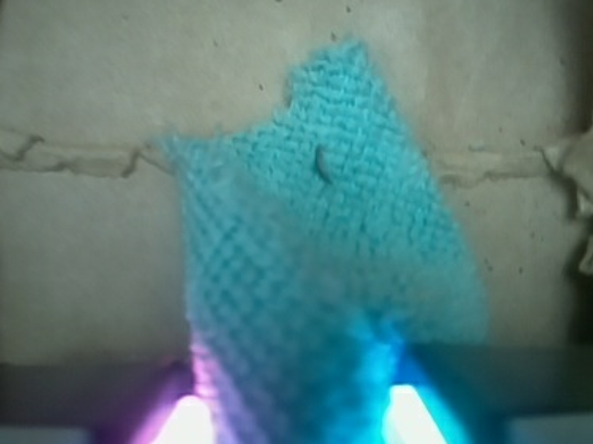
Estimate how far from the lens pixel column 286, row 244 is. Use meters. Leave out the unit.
0.081
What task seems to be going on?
A gripper seems to be picking up or handling a piece of cloth.
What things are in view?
A teal woven cloth, a worn cardboard-like surface with a torn seam, and glowing pink and blue lights at the bottom edge.
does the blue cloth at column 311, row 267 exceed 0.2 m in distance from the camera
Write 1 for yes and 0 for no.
0
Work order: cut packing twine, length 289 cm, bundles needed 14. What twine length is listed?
289 cm
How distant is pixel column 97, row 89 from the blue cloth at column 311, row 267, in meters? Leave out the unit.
0.045
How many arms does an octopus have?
Eight
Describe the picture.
A close-up, partly blurred view shows a teal woven cloth over a worn, brownish-grey surface with a torn seam, with bright pink and blue glows at the bottom.
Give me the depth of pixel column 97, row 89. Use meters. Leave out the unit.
0.082
